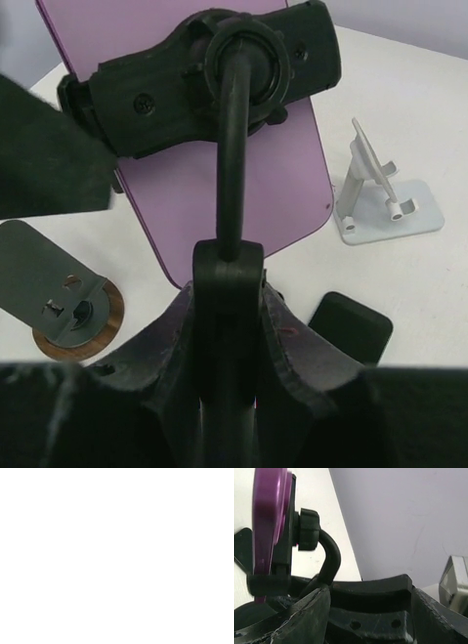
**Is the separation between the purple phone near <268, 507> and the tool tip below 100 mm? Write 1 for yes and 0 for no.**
1

